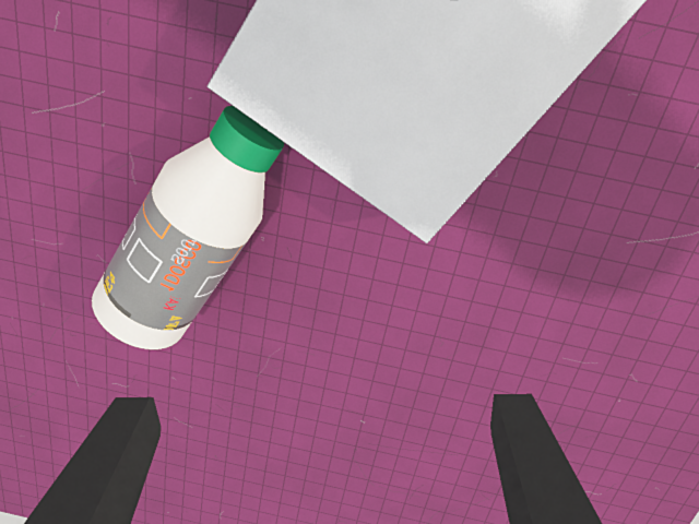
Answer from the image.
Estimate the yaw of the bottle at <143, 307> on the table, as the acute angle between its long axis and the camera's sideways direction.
56 degrees
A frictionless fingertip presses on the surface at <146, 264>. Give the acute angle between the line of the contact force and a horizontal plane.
74 degrees
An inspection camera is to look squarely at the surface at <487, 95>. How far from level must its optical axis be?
90 degrees
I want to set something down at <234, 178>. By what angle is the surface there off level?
32 degrees
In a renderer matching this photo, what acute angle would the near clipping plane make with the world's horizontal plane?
29 degrees
